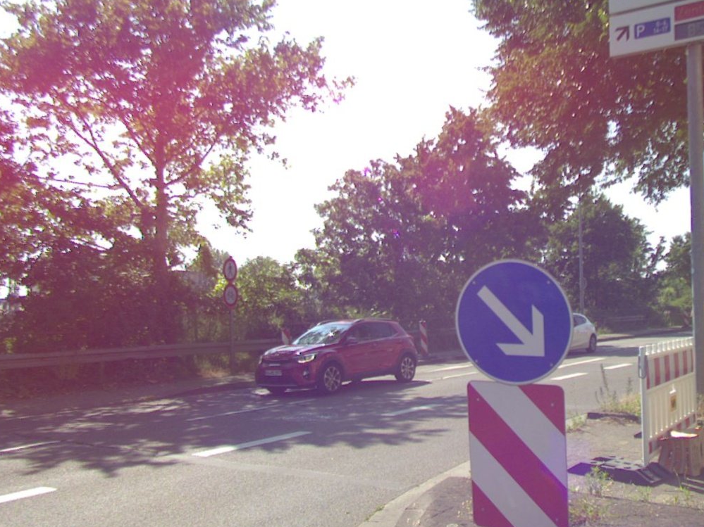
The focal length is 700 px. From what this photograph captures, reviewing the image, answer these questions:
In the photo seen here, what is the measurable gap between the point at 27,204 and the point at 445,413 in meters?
14.0

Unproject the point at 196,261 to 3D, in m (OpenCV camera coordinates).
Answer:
(-5.43, -0.06, 25.61)

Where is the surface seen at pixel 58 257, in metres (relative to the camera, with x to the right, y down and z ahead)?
(-7.47, -0.13, 18.97)

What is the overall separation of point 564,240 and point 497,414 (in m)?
36.5

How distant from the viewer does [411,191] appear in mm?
31080

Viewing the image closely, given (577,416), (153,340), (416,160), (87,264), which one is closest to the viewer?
(577,416)

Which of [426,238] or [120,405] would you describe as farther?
[426,238]

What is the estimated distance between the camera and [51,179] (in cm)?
2147

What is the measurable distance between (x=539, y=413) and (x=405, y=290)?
17.5m

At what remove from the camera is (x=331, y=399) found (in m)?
14.2

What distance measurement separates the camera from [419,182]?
31.1m

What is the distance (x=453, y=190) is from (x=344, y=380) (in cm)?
1703

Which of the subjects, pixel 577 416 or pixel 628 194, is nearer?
pixel 577 416

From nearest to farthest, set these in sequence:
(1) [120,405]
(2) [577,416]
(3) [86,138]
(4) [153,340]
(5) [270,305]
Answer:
(2) [577,416]
(1) [120,405]
(4) [153,340]
(3) [86,138]
(5) [270,305]

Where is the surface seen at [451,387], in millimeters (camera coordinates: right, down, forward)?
(2215, 2675, 15338)

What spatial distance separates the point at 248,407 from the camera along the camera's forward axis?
13593 millimetres

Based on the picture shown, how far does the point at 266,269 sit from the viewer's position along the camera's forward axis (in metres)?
24.2

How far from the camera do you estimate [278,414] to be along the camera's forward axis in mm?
12258

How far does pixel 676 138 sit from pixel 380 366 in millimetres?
10097

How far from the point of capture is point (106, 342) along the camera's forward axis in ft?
65.6

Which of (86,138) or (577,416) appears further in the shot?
(86,138)

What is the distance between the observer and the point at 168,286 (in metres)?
20.1

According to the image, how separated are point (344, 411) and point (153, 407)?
4540mm
